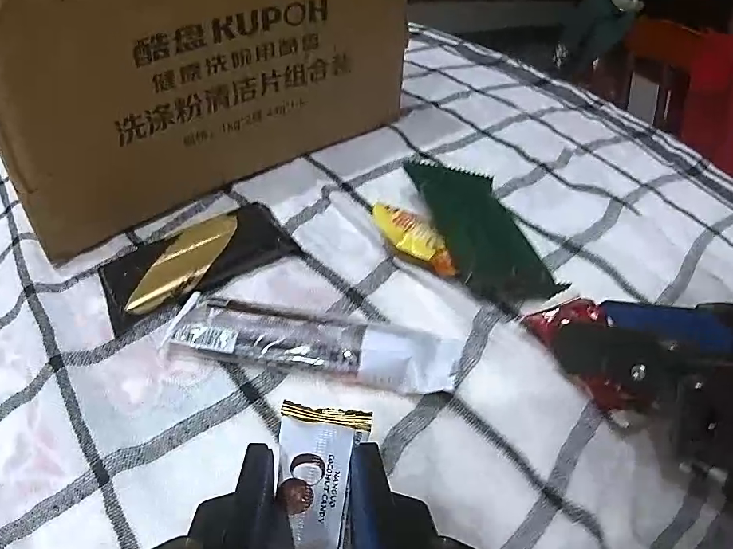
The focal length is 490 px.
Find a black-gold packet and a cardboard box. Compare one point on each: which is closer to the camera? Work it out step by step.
Black-gold packet: pixel (217, 250), depth ≈ 20.6 cm
Cardboard box: pixel (150, 63), depth ≈ 18.2 cm
Comparison: 18.2 < 20.6
Closer: cardboard box
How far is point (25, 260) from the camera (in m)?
0.225
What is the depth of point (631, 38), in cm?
43.8
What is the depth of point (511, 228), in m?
0.216
